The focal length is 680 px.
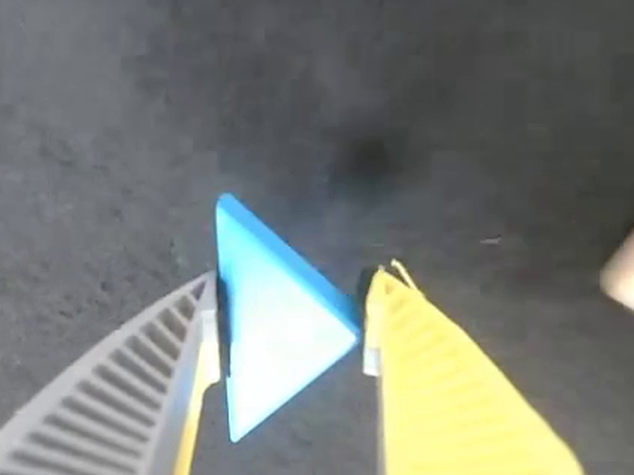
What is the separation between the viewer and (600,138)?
136mm

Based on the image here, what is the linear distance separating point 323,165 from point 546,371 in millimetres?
70

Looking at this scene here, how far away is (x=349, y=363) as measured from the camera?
16.3 centimetres

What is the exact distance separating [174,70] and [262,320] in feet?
0.18

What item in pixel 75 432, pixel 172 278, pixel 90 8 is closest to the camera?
pixel 75 432

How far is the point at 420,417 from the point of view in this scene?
0.10 m

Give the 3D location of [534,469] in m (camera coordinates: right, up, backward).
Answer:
(0.026, -0.028, -0.087)

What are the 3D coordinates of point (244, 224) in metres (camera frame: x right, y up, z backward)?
(-0.013, 0.002, -0.120)

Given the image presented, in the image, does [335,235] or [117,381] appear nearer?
[117,381]

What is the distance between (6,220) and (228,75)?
64 mm

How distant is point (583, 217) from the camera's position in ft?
0.47

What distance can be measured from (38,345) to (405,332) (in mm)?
100

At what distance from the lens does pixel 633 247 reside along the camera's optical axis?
14.2 centimetres

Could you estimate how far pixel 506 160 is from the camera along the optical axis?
5.49 inches

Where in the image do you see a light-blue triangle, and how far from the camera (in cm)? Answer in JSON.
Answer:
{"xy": [275, 335], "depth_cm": 12.5}

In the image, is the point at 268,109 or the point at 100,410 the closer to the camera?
the point at 100,410

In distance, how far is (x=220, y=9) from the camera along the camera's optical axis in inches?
5.07

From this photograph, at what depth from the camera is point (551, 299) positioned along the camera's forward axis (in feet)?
0.50
